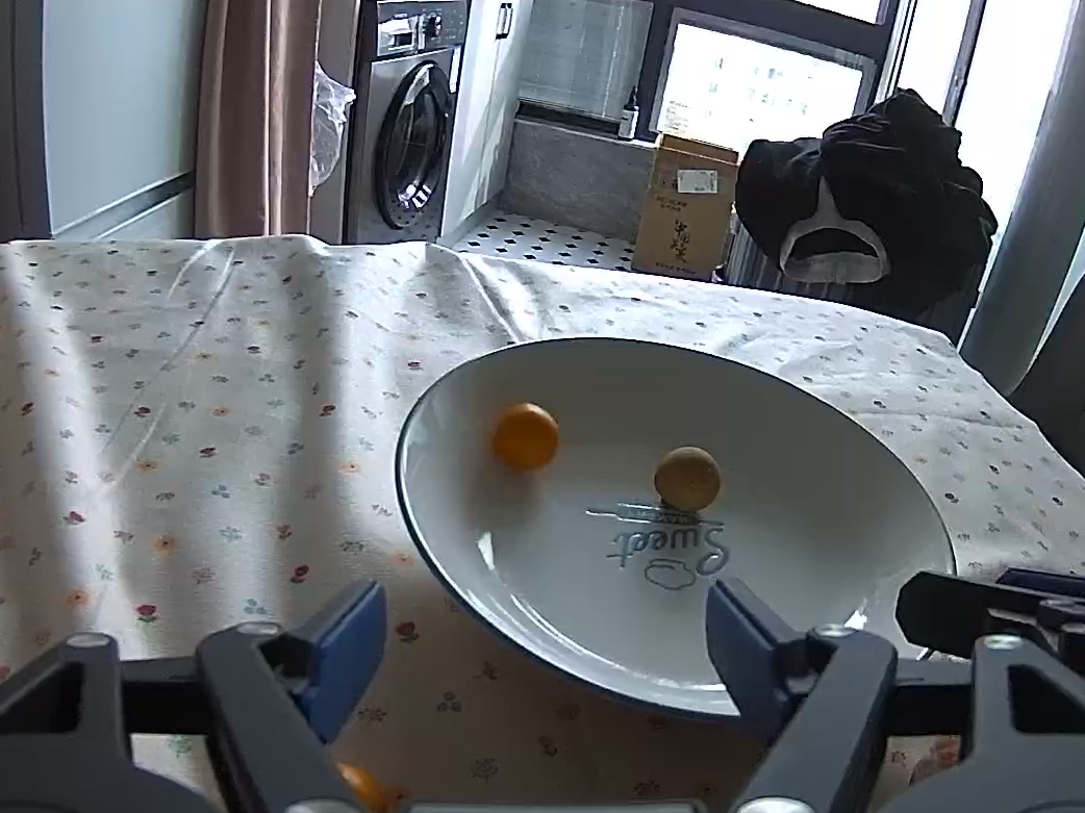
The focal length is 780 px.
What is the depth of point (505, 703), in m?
0.221
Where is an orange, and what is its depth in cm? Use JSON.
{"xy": [526, 435], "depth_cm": 30.0}
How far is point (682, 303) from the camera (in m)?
0.518
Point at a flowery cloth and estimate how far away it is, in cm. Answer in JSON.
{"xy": [139, 440], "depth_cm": 29.6}
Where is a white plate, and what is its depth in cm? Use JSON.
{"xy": [572, 558], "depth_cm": 27.9}
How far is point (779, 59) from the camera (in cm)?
257.8
